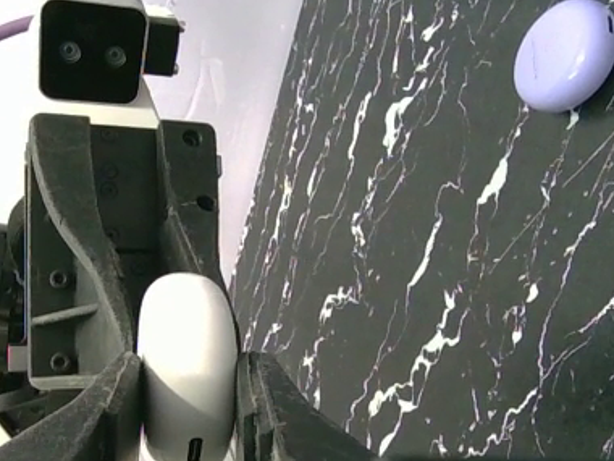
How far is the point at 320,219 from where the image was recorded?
551 millimetres

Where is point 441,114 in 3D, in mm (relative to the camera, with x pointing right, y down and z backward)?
(82, -71, -413)

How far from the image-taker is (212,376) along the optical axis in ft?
0.44

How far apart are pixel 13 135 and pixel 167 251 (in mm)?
506

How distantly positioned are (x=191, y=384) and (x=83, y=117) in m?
0.14

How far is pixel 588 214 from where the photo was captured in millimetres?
297

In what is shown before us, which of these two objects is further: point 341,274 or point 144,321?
point 341,274

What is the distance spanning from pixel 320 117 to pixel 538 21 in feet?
0.93

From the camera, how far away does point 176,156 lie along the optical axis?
0.24m

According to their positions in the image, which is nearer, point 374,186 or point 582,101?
point 582,101

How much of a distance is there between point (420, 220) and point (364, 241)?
0.07 m

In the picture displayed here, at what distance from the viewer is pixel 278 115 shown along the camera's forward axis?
68.7 cm

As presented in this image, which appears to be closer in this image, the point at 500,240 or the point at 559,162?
the point at 559,162

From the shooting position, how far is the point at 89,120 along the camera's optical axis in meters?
0.23

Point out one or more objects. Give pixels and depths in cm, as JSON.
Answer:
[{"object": "purple case", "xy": [566, 54], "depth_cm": 30.0}]

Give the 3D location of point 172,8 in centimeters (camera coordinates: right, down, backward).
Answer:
(-14.0, -22.7, -66.3)

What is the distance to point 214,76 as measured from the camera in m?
0.70

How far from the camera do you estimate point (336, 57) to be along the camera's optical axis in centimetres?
57.5
